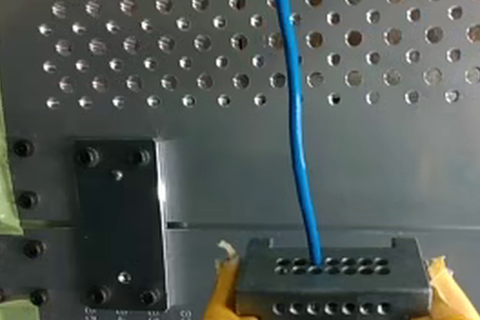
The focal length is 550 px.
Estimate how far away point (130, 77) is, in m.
0.299
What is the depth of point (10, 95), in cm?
31.1
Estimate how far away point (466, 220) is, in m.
0.287
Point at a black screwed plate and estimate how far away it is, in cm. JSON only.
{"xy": [119, 224], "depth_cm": 31.2}
